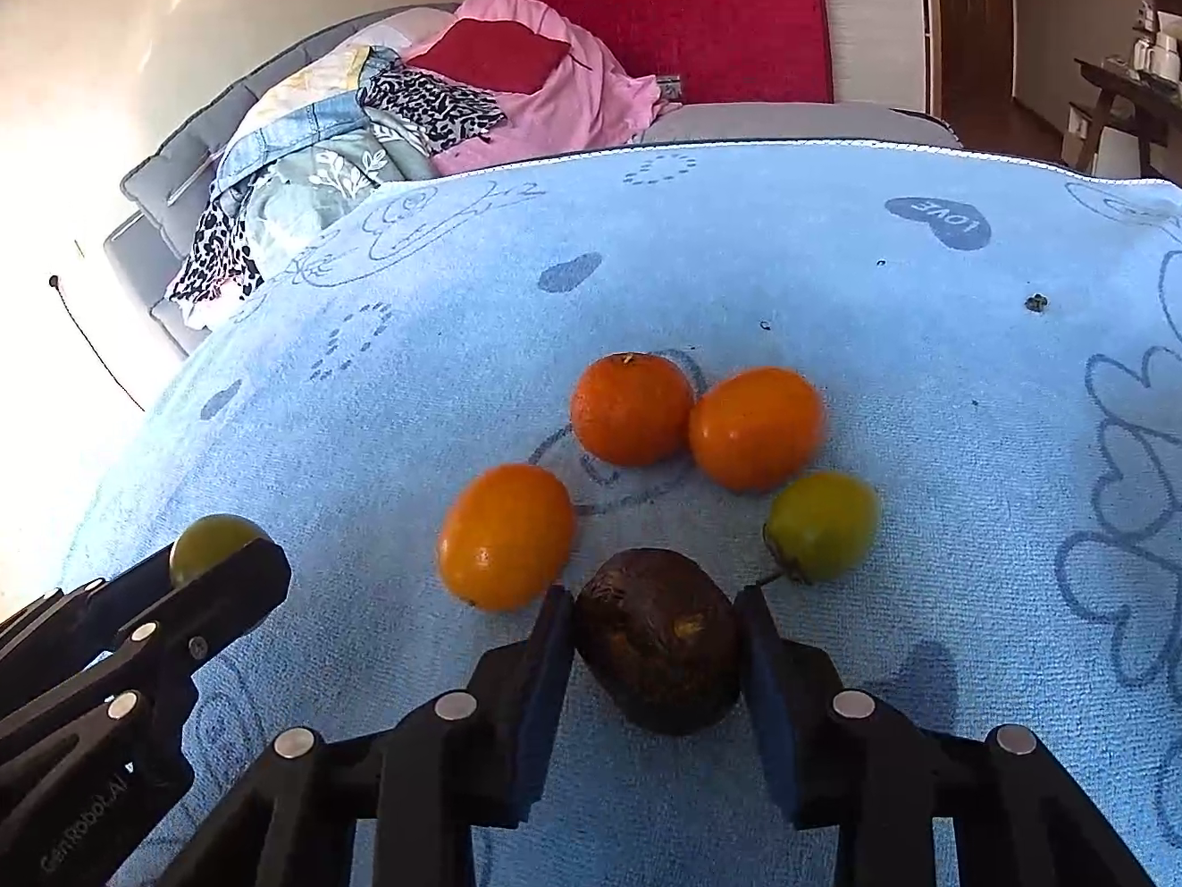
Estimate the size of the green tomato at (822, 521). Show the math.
True span: about 2.9 cm
Edge pixels: (803, 581), (839, 473)
Apparent span = sqrt((839 - 803)^2 + (581 - 473)^2) = 114 px
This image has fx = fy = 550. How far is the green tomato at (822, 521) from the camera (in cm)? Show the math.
Distance from the camera = focal length * true span / apparent span = 550 * 2.9 / 114 = 14.0 cm
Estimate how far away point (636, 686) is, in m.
0.102
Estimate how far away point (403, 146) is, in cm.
87.1
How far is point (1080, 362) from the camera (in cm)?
17.2
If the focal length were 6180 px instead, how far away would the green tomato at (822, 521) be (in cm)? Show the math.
Distance from the camera = focal length * true span / apparent span = 6180 * 2.9 / 114 = 157.2 cm
